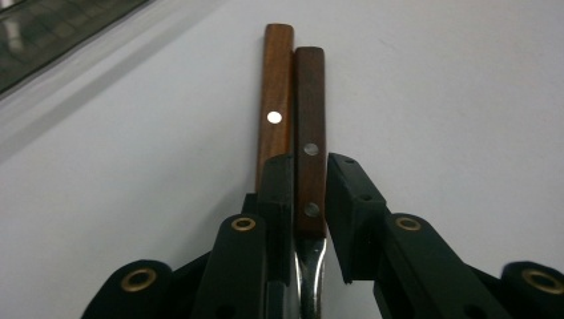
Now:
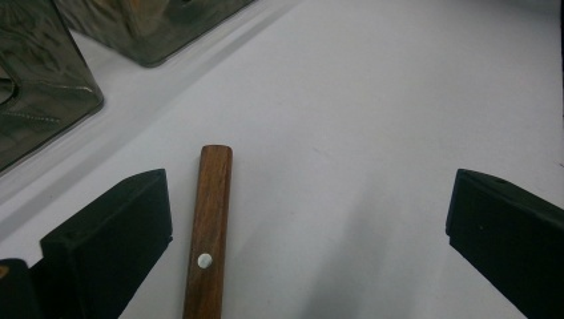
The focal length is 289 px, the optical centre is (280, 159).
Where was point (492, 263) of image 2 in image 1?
on the gripper
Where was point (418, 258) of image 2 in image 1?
[472, 141]
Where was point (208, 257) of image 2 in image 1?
[277, 114]
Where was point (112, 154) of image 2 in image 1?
[181, 30]
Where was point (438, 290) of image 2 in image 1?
[488, 169]
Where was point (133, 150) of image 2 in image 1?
[200, 27]
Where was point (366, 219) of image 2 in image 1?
[424, 104]
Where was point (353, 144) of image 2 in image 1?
[416, 36]
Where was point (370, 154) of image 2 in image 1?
[433, 48]
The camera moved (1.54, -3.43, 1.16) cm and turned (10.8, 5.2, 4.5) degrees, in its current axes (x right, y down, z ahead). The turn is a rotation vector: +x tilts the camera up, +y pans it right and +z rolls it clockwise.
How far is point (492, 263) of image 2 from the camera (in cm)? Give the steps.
Match in image 1: it moves with the camera, so can't triangulate
Depth by eye ~ 6.9 cm
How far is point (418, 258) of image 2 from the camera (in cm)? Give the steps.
Match in image 1: (472, 141)
Lens distortion: small
Corrected for the turn = (472, 141) rotated by (-10.8, -5.2, -4.5) degrees = (437, 182)
Shift in y = 182 - 258 = -76 px
Pixels from centre = 182 - 159 = 23 px
Depth = (focal length * move down - pixels from centre * move ahead) / shift = (289 * (-3.43) - 23 * 1.16) / (-76) = (-991.27 - 26.68) / (-76) = -1017.95 / (-76) = 13.4 cm
